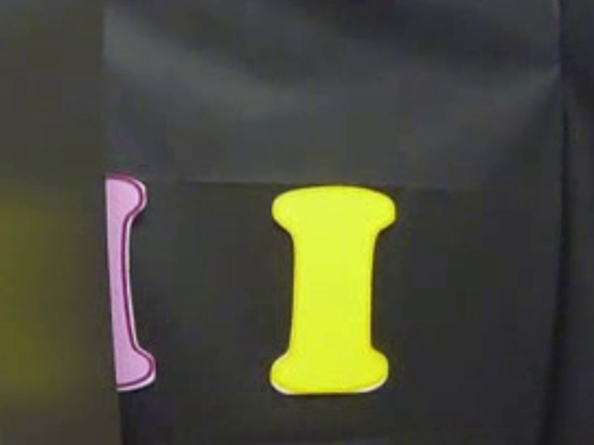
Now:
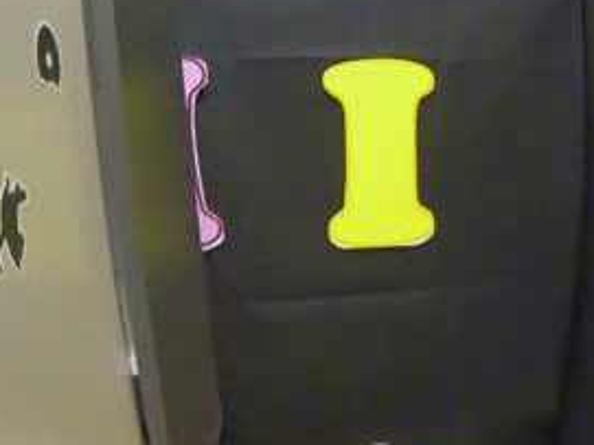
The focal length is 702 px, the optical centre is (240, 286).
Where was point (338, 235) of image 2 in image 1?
[281, 379]
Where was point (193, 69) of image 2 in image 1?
[126, 190]
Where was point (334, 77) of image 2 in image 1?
[285, 205]
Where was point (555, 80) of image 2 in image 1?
[530, 207]
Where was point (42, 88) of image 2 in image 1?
out of view
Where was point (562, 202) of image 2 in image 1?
[530, 341]
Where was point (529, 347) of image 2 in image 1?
out of view
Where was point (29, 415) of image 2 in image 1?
out of view
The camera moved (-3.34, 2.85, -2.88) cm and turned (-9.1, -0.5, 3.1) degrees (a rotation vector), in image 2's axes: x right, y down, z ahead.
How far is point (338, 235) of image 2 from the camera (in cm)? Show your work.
In image 1: (281, 379)
Lens distortion: too large to triangulate
Estimated depth ≈ 43.3 cm
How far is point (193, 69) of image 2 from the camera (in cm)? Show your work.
In image 1: (126, 190)
Lens distortion: too large to triangulate
Estimated depth ≈ 39.7 cm
